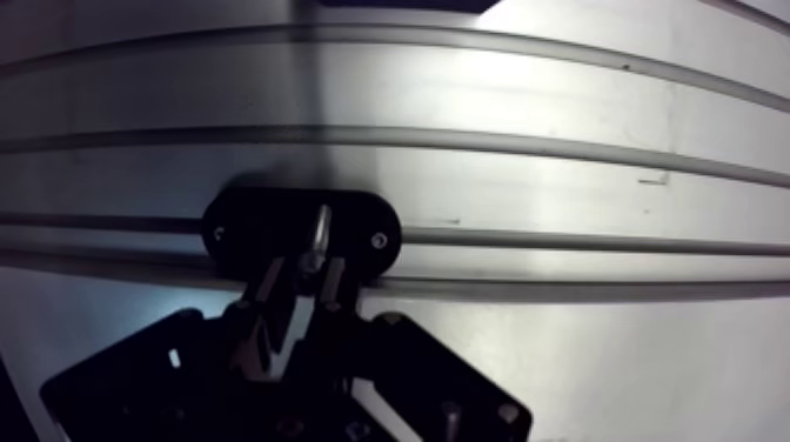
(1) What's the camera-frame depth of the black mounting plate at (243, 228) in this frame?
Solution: 22.0cm
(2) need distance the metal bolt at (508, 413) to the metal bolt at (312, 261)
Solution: 10.6cm
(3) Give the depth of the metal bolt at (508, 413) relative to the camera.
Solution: 9.1cm
